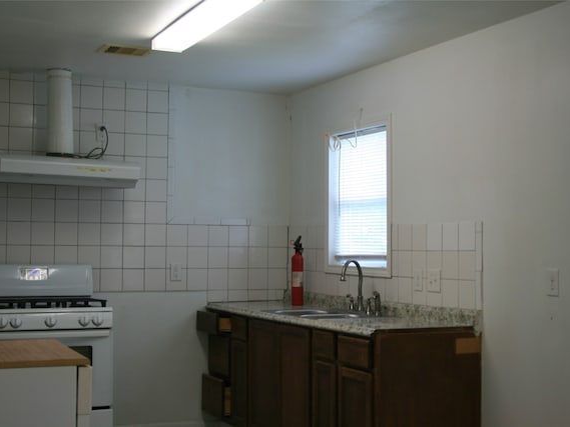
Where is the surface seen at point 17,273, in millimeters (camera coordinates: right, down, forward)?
(-1720, 387, 5181)

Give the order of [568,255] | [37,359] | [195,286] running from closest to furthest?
[37,359] < [568,255] < [195,286]

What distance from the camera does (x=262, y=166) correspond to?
20.1 ft

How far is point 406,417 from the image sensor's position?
392 centimetres

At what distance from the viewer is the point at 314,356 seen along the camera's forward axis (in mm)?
4418

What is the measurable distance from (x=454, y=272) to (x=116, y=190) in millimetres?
2502

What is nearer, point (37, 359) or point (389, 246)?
point (37, 359)

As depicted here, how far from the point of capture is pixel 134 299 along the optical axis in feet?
18.5

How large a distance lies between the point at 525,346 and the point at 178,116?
10.1 ft

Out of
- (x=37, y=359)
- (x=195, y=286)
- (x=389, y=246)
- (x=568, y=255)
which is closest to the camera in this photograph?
(x=37, y=359)

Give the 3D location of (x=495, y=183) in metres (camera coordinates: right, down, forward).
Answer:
(1.07, -0.15, 4.09)

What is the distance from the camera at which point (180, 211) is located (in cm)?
582

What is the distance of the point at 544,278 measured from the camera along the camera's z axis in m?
3.76

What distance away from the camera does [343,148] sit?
5.52 meters

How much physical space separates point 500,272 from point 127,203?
2749 millimetres

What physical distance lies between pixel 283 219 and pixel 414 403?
8.10 feet

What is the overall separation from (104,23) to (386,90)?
1.76 meters

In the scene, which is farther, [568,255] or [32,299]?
[32,299]

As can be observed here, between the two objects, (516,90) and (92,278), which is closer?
(516,90)

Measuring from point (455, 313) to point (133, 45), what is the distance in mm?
2382

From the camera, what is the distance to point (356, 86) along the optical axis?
5.31 meters

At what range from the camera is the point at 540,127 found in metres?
3.81

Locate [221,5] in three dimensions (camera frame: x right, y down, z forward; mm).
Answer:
(-294, -971, 3754)
